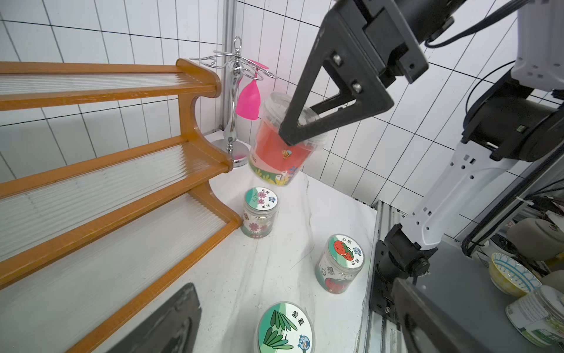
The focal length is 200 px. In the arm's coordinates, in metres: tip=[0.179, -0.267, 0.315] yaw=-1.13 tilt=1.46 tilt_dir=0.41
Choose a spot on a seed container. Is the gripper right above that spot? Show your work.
Seed container: pixel (280, 150)
Spot straight below the gripper: below the picture
Error right in the picture ≈ -0.012 m
Error up in the picture ≈ 0.115 m
Picture right, in the arm's axes = (cos(yaw), sin(yaw)) = (cos(-1.13), sin(-1.13)) = (0.427, -0.904)
Picture up, in the arm's axes = (-sin(yaw), cos(yaw)) = (0.904, 0.427)
Move = error right × picture right + error up × picture up = -0.012 × (0.427, -0.904) + 0.115 × (0.904, 0.427) = (0.099, 0.060) m
New position = tip + move = (0.179, -0.267) + (0.099, 0.060) = (0.278, -0.207) m
Length of the move = √(0.099² + 0.060²) = 0.116 m
Lined up (within 0.02 m)? 0.116 ≥ 0.02, so no
